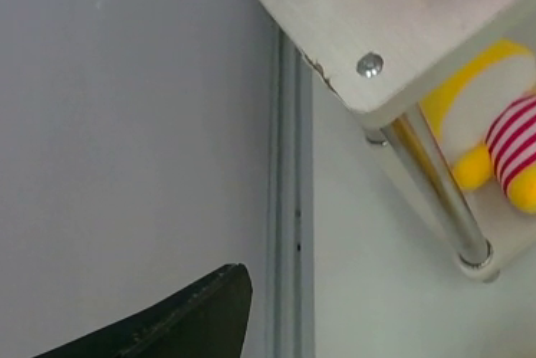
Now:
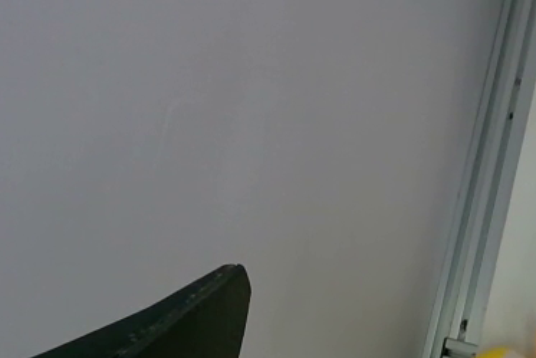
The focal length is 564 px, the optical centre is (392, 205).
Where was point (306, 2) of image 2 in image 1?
[47, 189]
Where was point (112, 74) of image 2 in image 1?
out of view
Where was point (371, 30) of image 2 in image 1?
[131, 200]
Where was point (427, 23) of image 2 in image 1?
[194, 178]
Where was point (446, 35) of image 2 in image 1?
[216, 184]
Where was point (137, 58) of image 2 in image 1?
out of view
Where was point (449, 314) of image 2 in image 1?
out of view
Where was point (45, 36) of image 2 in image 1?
out of view
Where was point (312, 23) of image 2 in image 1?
[58, 209]
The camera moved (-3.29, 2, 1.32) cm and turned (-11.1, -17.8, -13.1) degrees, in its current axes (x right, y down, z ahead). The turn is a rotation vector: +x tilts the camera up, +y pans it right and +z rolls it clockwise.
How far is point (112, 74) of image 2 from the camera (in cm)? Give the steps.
In image 1: out of view, so can't triangulate
Depth ≈ 31.0 cm
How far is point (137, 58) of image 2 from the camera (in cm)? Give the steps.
In image 1: out of view, so can't triangulate
Depth ≈ 32.0 cm
